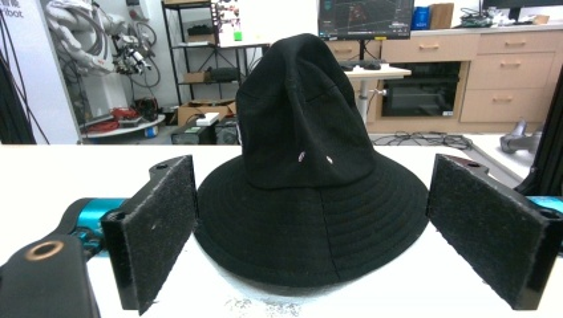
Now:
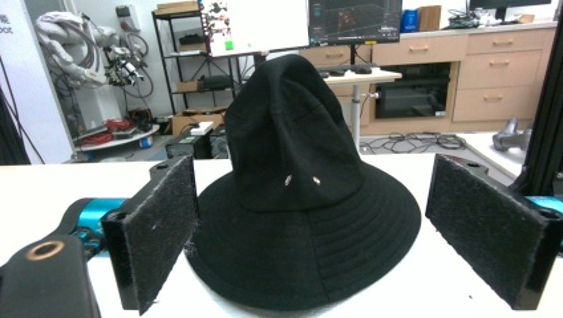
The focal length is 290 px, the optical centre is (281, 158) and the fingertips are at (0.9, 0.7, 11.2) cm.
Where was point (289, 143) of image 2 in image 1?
[303, 119]
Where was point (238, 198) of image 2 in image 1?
[247, 177]
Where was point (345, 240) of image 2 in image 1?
[357, 221]
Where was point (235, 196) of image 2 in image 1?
[245, 176]
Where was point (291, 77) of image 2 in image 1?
[305, 57]
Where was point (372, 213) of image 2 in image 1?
[384, 197]
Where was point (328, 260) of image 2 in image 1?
[339, 239]
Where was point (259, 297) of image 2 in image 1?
[269, 272]
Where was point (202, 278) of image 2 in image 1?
[210, 255]
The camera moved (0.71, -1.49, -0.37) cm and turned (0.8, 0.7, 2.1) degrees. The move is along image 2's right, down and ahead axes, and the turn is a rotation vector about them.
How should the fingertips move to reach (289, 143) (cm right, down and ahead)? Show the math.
In image 1: (303, 119)
Lens distortion: small
With the camera's turn undone = (303, 119) rotated by (-0.8, -0.7, -2.1) degrees = (298, 122)
Parallax in y = 122 - 143 = -21 px
Pixels from centre = 122 - 158 = -36 px
Depth = (focal length * move down - pixels from centre * move ahead) / parallax = (290 * (-1.49) - (-36) * (-0.37)) / (-21) = (-432.1 - 13.32) / (-21) = -445.42 / (-21) = 21.2 cm
Right of the camera = (x - centre x) * depth / focal length = (289 - 281) * 21.2 / 290 = 0.6 cm
Down from the camera = (y - centre y) * depth / focal length = (143 - 158) * 21.2 / 290 = -1.1 cm
Offset = (right, down, depth) - fingertips = (0.6, -1.1, 21.2) - (0.9, 0.7, 11.2) = (-0.3, -1.8, 10.0) cm
Between the fingers? no
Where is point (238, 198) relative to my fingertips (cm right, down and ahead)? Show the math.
In image 1: (247, 177)
Lens distortion: small
With the camera's turn undone = (247, 177) rotated by (-0.8, -0.7, -2.1) degrees = (244, 182)
Parallax in y = 182 - 198 = -16 px
Pixels from centre = 182 - 158 = 24 px
Depth = (focal length * move down - pixels from centre * move ahead) / parallax = (290 * (-1.49) - 24 * (-0.37)) / (-16) = (-432.1 - (-8.88)) / (-16) = -423.22 / (-16) = 26.5 cm
Right of the camera = (x - centre x) * depth / focal length = (238 - 281) * 26.5 / 290 = -3.9 cm
Down from the camera = (y - centre y) * depth / focal length = (198 - 158) * 26.5 / 290 = 3.7 cm
Offset = (right, down, depth) - fingertips = (-3.9, 3.7, 26.5) - (0.9, 0.7, 11.2) = (-4.8, 3.0, 15.3) cm
Between the fingers? no
